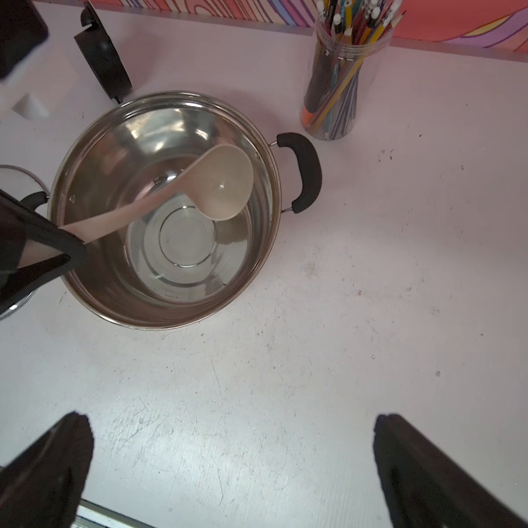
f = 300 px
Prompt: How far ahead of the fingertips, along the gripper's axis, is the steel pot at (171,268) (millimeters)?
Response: Projected onto the approach axis, the distance from the fingertips to the steel pot at (171,268) comes to 325mm.

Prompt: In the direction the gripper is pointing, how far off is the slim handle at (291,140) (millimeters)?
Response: The remaining forward travel before the fingers are even with the slim handle at (291,140) is 280mm.

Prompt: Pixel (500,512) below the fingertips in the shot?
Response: Yes.

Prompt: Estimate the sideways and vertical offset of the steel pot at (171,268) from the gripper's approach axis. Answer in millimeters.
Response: Aligning the claw with the steel pot at (171,268) in the gripper's own frame takes 101mm left and 114mm down.

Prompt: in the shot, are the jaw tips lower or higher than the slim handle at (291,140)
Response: In the shot, the jaw tips appear lower than the slim handle at (291,140).

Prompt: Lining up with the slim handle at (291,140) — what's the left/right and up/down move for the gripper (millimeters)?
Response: In the plane at right angles to the fingers, the tool must move to align with the slim handle at (291,140) by 56mm right and 57mm up.

